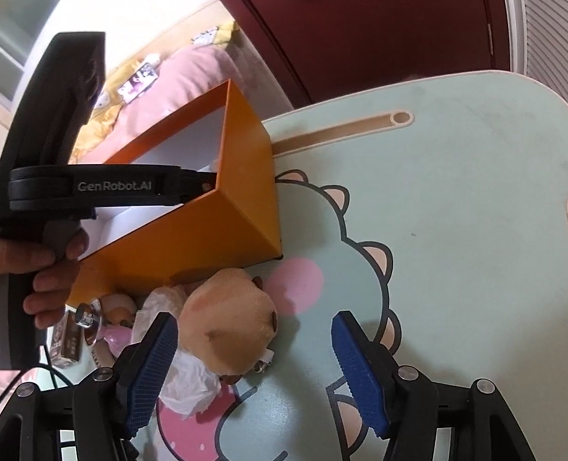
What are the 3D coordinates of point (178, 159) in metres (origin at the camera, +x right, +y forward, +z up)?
(-0.101, 0.259, 0.070)

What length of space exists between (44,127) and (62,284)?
0.091m

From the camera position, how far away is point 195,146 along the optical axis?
0.249m

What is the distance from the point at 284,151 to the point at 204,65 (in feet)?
1.811

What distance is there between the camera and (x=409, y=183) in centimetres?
17.2

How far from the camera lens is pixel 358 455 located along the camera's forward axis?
4.00 inches

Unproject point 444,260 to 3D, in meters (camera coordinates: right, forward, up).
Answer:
(0.088, 0.137, -0.015)

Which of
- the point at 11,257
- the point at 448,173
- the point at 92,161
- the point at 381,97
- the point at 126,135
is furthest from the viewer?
the point at 92,161

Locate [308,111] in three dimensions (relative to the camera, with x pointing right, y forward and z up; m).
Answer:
(0.026, 0.259, 0.114)

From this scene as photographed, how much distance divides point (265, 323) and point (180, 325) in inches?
2.04

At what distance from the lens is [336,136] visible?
0.736 ft

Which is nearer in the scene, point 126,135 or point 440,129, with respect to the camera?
point 440,129

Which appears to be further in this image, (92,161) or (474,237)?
(92,161)

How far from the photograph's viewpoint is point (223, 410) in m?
0.142

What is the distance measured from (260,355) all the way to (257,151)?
0.143 metres

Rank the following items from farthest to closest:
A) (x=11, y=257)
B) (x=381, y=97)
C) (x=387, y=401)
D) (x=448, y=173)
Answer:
(x=381, y=97) > (x=448, y=173) > (x=11, y=257) > (x=387, y=401)

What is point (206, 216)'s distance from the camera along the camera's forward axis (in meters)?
0.146

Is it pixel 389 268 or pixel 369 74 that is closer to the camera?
pixel 389 268

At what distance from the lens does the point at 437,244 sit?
144 mm

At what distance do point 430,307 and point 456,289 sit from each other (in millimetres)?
17

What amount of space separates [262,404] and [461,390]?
10.8cm

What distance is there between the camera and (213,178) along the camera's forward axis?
0.167 m

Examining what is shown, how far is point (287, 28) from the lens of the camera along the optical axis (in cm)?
70.4
